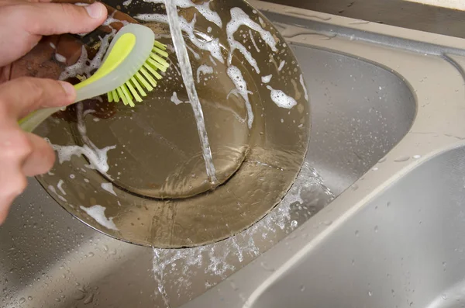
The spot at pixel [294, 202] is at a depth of 82 cm.
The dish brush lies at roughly 63 cm from the camera.
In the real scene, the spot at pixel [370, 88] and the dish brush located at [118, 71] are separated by 29 cm, point to point.
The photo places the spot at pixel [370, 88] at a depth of 78 cm.
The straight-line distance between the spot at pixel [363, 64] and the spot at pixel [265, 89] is 14 cm.
